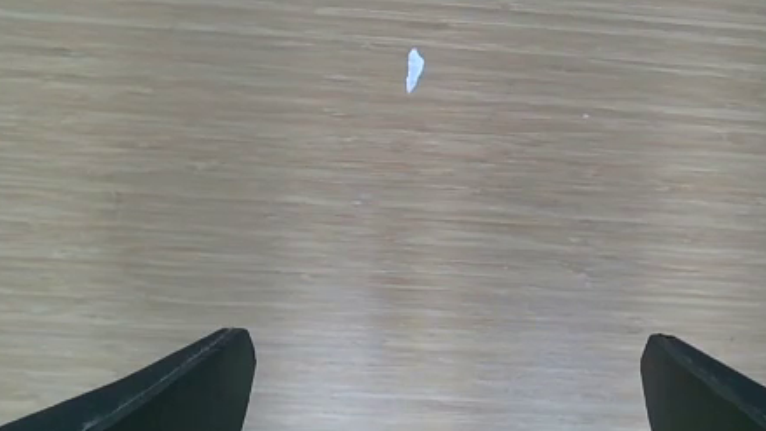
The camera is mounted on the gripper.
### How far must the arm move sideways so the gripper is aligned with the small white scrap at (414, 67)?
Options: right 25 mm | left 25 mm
left 25 mm

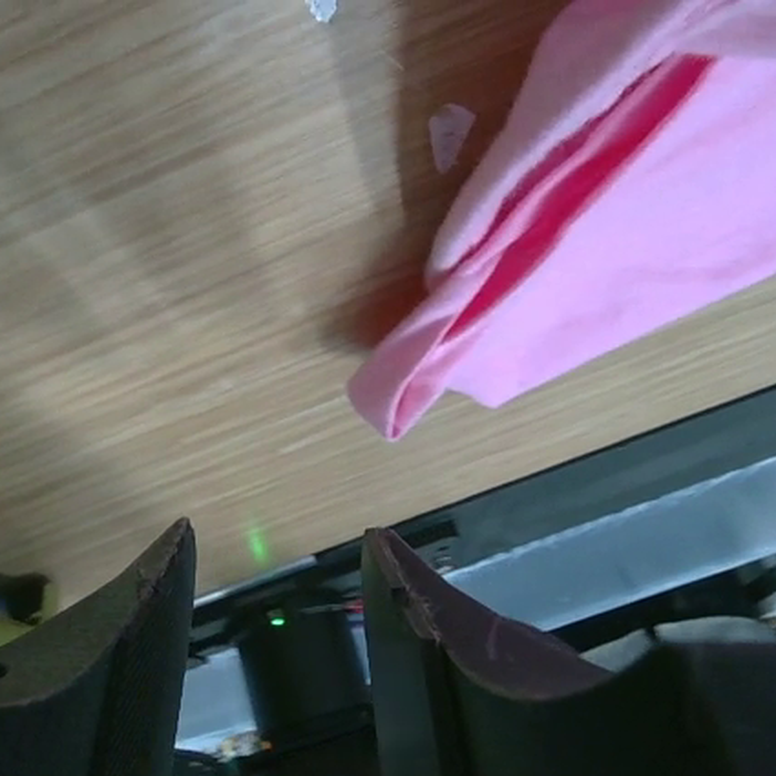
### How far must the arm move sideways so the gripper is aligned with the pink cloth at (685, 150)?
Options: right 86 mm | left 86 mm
right 86 mm

